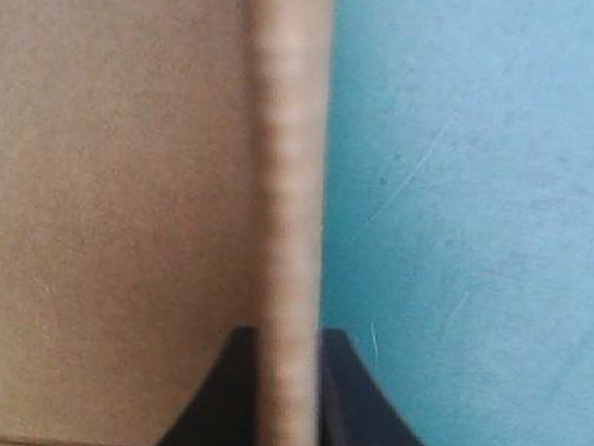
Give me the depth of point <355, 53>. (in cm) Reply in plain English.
Point <355, 53> appears at a camera distance of 26.0 centimeters.
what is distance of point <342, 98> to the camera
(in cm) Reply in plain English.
The range from the camera to point <342, 98> is 26.2 centimeters.
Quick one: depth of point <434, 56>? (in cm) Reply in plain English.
The distance from the camera to point <434, 56> is 25.8 centimeters.
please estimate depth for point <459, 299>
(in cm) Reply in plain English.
Relative to the camera, point <459, 299> sits at a depth of 26.5 centimeters.
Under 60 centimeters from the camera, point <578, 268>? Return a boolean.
True
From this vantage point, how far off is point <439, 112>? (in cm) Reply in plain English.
The camera depth at point <439, 112> is 25.9 centimeters.
